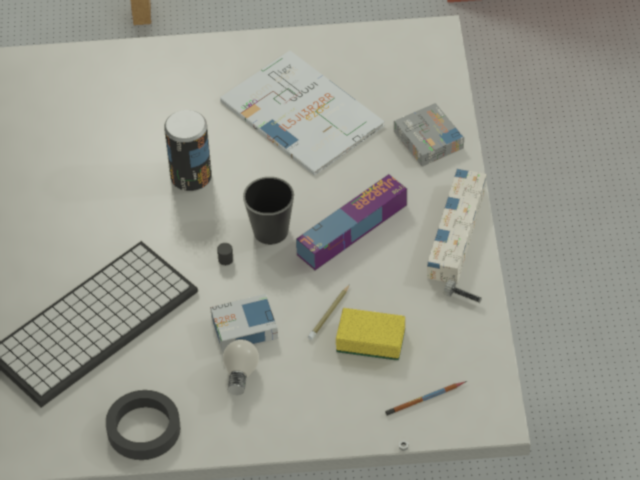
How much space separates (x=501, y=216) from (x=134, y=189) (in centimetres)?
99.4

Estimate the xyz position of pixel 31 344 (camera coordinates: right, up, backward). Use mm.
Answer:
(-420, -152, -3037)

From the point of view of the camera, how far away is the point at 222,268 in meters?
3.14

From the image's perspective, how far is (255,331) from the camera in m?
3.03

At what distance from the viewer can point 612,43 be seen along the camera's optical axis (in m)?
4.30

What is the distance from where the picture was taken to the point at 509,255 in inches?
155.38

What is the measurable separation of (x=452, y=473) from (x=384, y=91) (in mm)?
710

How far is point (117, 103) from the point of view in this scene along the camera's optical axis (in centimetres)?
336.8

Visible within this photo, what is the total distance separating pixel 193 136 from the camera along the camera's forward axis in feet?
10.34

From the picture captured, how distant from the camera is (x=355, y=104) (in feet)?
10.96

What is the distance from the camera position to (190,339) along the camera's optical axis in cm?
305.6

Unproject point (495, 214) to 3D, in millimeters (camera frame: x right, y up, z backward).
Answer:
(338, 49, -4013)

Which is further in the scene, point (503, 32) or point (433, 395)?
point (503, 32)

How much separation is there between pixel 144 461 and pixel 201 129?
538 mm

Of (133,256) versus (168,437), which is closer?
(168,437)

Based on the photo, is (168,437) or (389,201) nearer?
(168,437)

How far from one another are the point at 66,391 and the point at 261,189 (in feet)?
1.42
